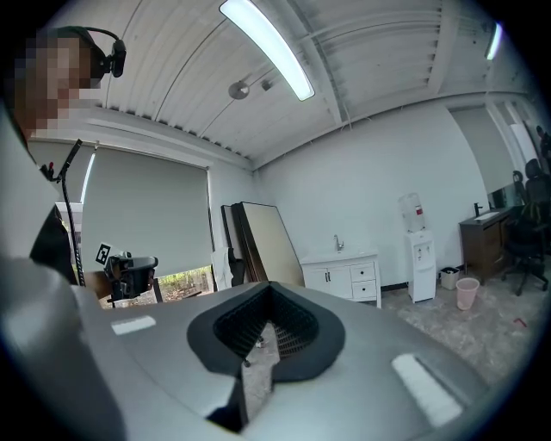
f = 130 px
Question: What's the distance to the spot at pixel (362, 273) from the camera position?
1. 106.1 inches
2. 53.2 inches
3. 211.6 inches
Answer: 2

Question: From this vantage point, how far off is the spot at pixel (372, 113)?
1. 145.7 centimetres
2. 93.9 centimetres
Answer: 1

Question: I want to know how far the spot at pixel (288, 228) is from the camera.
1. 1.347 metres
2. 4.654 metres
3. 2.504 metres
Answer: 3

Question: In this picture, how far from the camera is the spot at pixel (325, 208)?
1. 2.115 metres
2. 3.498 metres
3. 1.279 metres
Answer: 1

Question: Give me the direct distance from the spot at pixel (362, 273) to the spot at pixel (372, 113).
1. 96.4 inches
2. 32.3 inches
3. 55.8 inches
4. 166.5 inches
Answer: 1

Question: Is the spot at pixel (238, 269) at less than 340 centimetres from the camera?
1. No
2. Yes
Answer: 2

